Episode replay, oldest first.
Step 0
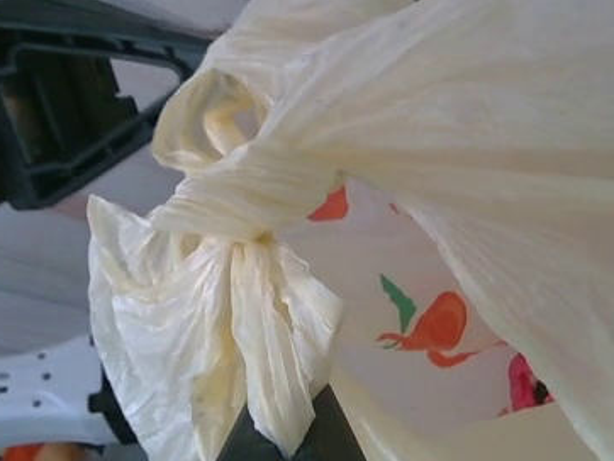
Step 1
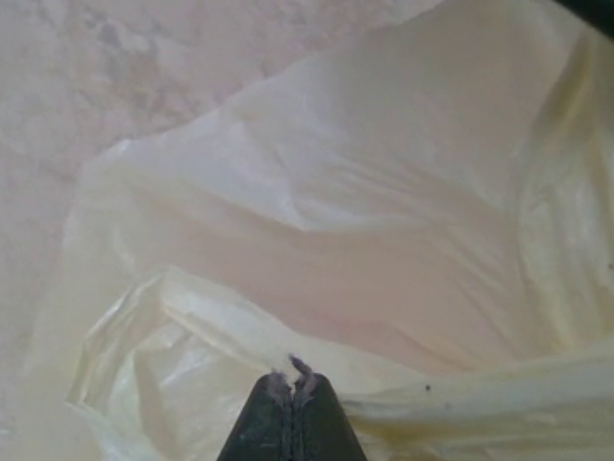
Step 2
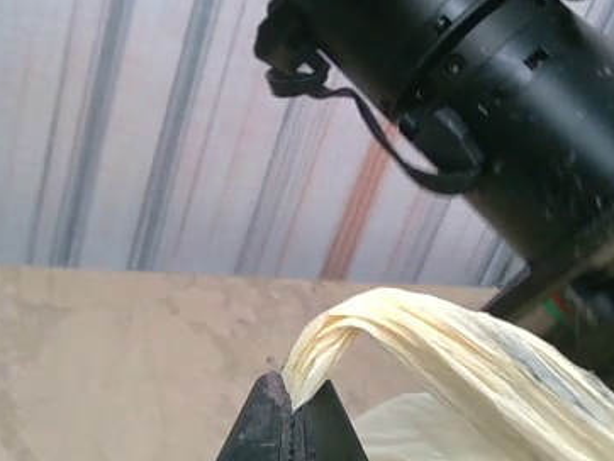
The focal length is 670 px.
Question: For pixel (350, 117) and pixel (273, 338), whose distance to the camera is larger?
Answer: Pixel (350, 117) is the farther one.

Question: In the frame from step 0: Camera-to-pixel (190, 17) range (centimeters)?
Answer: Estimated at 69.7 cm.

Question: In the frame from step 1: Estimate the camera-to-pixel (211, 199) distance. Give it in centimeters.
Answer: I'd estimate 34.6 cm.

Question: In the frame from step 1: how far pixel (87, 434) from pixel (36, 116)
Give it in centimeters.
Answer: My estimate is 17.2 cm.

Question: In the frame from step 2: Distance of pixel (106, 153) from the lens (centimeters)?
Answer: Maybe 59.4 cm.

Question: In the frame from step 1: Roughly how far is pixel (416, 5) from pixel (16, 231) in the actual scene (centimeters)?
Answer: Just about 34.7 cm.

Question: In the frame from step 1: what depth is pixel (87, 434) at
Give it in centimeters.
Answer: Approximately 28.5 cm.

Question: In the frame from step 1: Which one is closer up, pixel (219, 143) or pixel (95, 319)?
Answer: Pixel (95, 319) is closer to the camera.

